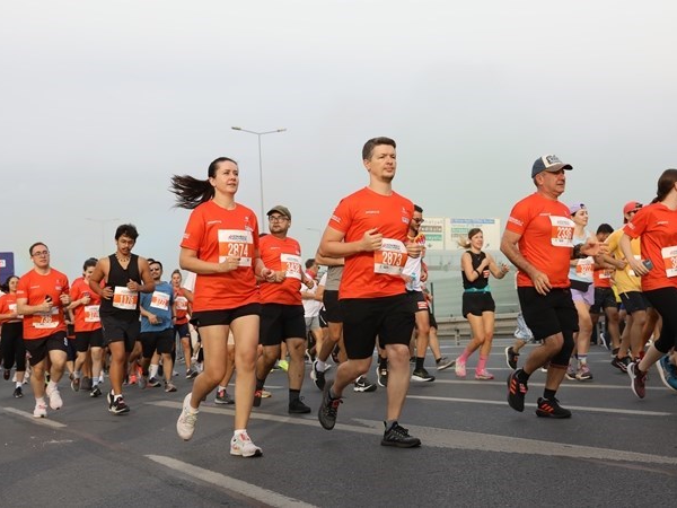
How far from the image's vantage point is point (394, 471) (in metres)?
5.48

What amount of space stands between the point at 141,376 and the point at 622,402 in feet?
27.1

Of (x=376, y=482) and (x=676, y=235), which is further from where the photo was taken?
(x=676, y=235)

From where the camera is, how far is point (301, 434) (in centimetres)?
752

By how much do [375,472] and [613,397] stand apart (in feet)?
14.1

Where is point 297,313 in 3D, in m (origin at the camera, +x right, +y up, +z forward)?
(-0.45, -0.64, 9.98)

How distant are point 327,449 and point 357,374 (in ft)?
1.92

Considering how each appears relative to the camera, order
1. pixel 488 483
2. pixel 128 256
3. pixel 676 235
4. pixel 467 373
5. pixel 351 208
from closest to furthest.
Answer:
pixel 488 483 < pixel 351 208 < pixel 676 235 < pixel 128 256 < pixel 467 373

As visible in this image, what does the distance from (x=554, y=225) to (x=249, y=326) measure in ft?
9.10

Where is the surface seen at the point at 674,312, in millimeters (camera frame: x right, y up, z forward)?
(2972, -515, 8236)

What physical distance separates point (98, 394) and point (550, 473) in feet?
31.8

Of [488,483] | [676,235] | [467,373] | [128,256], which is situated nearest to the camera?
[488,483]

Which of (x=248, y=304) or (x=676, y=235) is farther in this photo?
(x=676, y=235)

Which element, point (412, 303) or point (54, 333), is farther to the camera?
point (54, 333)

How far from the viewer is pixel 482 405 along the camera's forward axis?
8898 mm

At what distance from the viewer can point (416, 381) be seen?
12226 millimetres

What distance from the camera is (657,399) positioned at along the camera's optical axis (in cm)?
875

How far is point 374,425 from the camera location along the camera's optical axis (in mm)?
7835

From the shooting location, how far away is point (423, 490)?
4.88 metres

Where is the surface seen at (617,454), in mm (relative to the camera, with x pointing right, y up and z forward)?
(1707, -1225, 5675)

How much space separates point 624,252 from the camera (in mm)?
8476

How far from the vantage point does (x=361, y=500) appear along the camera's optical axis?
15.4 feet

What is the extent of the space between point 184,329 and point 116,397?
7171 millimetres
